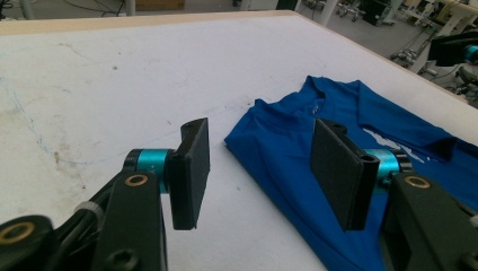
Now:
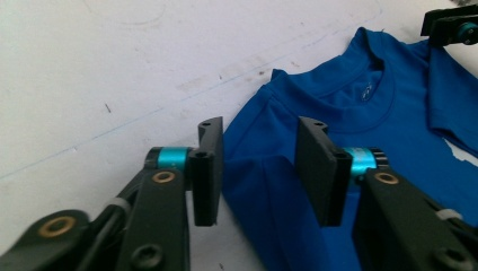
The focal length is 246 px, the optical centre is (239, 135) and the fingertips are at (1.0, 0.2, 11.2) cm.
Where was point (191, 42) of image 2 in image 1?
[206, 90]
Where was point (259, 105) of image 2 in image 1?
[249, 117]
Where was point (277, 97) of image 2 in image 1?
[259, 112]
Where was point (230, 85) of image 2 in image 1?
[231, 110]
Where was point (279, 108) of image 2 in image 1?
[260, 117]
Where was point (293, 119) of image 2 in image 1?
[270, 124]
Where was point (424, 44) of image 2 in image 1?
[353, 82]
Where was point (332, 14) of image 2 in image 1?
[290, 70]
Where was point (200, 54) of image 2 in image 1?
[212, 96]
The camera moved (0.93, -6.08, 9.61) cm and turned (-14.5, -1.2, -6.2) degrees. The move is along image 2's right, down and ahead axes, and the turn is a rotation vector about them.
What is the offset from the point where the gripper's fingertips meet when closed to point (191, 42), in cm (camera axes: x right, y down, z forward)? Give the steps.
In image 1: (206, 90)
Lens distortion: small
With the camera's turn undone = (206, 90) rotated by (14.5, 1.2, 6.2) degrees = (218, 18)
Shift in x = 218 − 191 = 27 px
Pixels from centre = 218 − 239 = -21 px
Depth = (focal length × move right − pixels from centre × move ahead) ÷ shift = (246 × 0.93 − (-21) × 9.61) ÷ 27 = (228.78 − (-201.81)) ÷ 27 = 430.59 ÷ 27 = 15.9 cm
Right of the camera = (x − centre x) × depth ÷ focal length = (191 − 239) × 15.9 ÷ 246 = -3.1 cm
Down from the camera = (y − centre y) × depth ÷ focal length = (42 − 135) × 15.9 ÷ 246 = -6.0 cm
Offset = (right, down, depth) − fingertips = (-3.1, -6.0, 15.9) − (1.0, 0.2, 11.2) = (-4.1, -6.2, 4.7) cm
Is that point where the fingertips would close? no
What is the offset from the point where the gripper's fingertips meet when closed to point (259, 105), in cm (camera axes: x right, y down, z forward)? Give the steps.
In image 1: (249, 117)
Lens distortion: small
With the camera's turn undone = (249, 117) rotated by (14.5, 1.2, 6.2) degrees = (260, 53)
Shift in y = 53 − 105 = -52 px
Pixels from centre = 53 − 135 = -82 px
Depth = (focal length × move down − pixels from centre × move ahead) ÷ shift = (246 × (-6.08) − (-82) × 9.61) ÷ (-52) = (-1495.68 − (-788.02)) ÷ (-52) = -707.66 ÷ (-52) = 13.6 cm
Right of the camera = (x − centre x) × depth ÷ focal length = (259 − 239) × 13.6 ÷ 246 = 1.1 cm
Down from the camera = (y − centre y) × depth ÷ focal length = (105 − 135) × 13.6 ÷ 246 = -1.7 cm
Offset = (right, down, depth) − fingertips = (1.1, -1.7, 13.6) − (1.0, 0.2, 11.2) = (0.1, -1.9, 2.4) cm
Is that point where the fingertips would close? no
